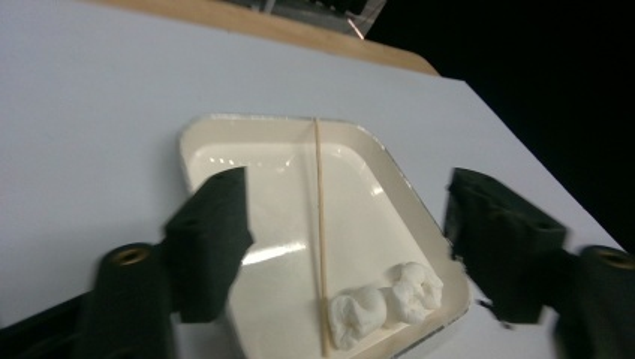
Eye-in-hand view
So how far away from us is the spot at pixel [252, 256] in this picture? I'd say 16.3 centimeters.
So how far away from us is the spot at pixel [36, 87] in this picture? I'd say 17.0 centimeters.
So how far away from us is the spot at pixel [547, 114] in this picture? I'd say 71.4 centimeters.
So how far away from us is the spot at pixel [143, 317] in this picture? I'd say 5.2 centimeters.
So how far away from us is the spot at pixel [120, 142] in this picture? I'd say 17.1 centimeters.
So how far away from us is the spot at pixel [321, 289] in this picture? I'd say 16.9 centimeters.
